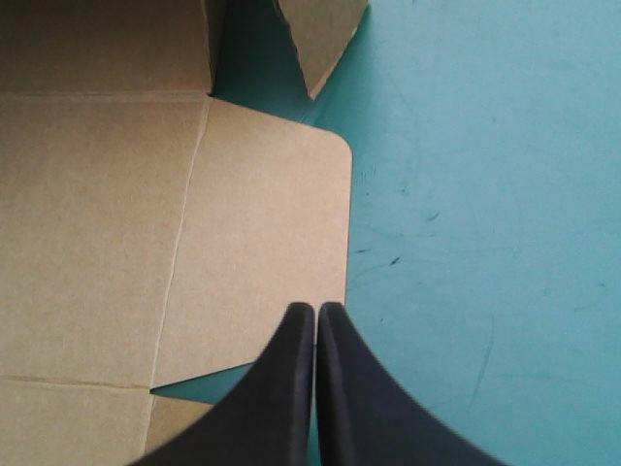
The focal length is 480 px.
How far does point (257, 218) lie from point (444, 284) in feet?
0.360

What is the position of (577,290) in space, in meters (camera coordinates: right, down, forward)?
(0.135, 0.040, 0.243)

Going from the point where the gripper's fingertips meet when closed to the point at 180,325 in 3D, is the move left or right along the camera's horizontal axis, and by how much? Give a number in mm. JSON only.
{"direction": "left", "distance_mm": 70}

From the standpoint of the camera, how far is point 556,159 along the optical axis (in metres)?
0.271

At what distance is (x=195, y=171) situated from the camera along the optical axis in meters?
0.295

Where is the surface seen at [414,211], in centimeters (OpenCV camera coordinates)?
(5.9, 0.0, 26.9)

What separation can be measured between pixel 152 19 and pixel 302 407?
33.8 centimetres

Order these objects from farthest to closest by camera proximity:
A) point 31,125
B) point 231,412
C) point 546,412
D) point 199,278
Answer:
1. point 31,125
2. point 199,278
3. point 546,412
4. point 231,412

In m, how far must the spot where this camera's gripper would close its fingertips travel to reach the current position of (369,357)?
0.032

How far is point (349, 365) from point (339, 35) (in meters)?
0.253

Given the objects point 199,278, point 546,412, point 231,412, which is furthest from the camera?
point 199,278

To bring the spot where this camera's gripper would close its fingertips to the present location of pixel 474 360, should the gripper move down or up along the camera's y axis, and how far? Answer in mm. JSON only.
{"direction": "down", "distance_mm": 41}

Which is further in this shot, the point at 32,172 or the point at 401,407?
the point at 32,172

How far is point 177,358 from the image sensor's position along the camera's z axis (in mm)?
252

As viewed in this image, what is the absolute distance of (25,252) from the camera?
287 millimetres

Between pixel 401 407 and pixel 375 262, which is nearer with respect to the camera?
pixel 401 407

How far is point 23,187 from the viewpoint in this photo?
30.5 centimetres

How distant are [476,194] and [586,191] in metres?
0.057

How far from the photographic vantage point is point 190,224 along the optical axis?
0.923 feet

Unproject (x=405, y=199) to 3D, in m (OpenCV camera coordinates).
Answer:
(0.054, -0.006, 0.272)

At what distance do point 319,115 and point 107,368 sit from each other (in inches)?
7.39

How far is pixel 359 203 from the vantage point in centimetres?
27.4

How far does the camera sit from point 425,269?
0.837 feet

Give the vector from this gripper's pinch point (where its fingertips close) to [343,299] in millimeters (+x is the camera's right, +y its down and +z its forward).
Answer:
(17, 15, 131)

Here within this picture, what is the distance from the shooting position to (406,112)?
294 mm

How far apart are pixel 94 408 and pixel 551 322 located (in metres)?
0.233

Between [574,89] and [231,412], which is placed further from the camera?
[574,89]
